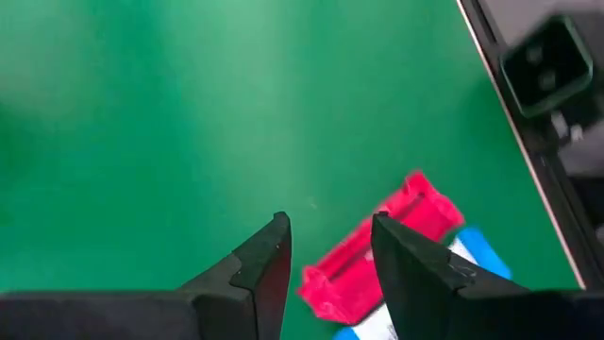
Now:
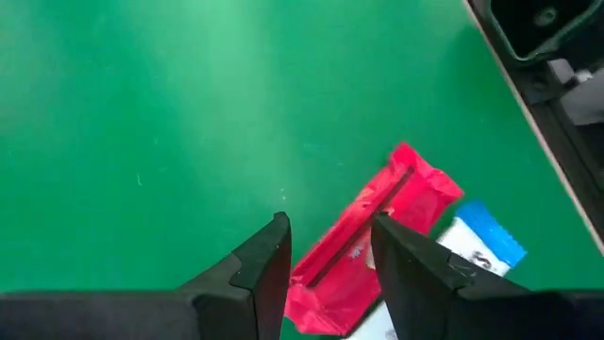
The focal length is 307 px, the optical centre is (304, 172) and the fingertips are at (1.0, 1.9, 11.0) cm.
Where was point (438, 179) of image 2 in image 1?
[443, 205]
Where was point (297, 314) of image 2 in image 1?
[318, 302]
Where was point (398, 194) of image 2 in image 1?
[410, 214]
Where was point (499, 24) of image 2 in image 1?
[509, 80]
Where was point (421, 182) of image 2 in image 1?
[430, 206]
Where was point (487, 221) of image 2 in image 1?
[481, 245]
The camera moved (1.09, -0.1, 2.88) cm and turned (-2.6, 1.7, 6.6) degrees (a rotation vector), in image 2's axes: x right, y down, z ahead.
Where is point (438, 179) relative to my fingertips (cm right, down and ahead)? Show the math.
Match in image 1: (443, 205)
Lens distortion: small
Without the rotation = (443, 205) rotated by (2.6, -1.7, -6.6) degrees = (434, 175)
Parallax in x = 434 - 438 = -4 px, too small to triangulate
Estimated depth ≈ 13.9 cm
Right of the camera = (x - centre x) × depth / focal length = (438 - 304) × 13.9 / 307 = 6.1 cm
Down from the camera = (y - centre y) × depth / focal length = (179 - 172) × 13.9 / 307 = 0.3 cm
From the fingertips = (right, down, depth) - fingertips = (6.1, 0.3, 13.9) - (1.0, 1.9, 11.0) = (5.1, -1.6, 2.9) cm
Between the fingers? no
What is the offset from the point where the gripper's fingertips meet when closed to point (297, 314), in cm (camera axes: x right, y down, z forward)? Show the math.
Match in image 1: (318, 302)
Lens distortion: small
Without the rotation = (318, 302) rotated by (2.6, -1.7, -6.6) degrees = (322, 284)
Parallax in y = 284 - 314 = -30 px
Pixels from centre = 284 - 172 = 112 px
Depth = (focal length × move down - pixels from centre × move ahead) / parallax = (307 × (-0.1) - 112 × 2.88) / (-30) = (-30.7 - 322.56) / (-30) = -353.26 / (-30) = 11.8 cm
Right of the camera = (x - centre x) × depth / focal length = (297 - 304) × 11.8 / 307 = -0.3 cm
Down from the camera = (y - centre y) × depth / focal length = (314 - 172) × 11.8 / 307 = 5.5 cm
From the fingertips = (right, down, depth) - fingertips = (-0.3, 5.5, 11.8) - (1.0, 1.9, 11.0) = (-1.3, 3.6, 0.8) cm
Between the fingers? no
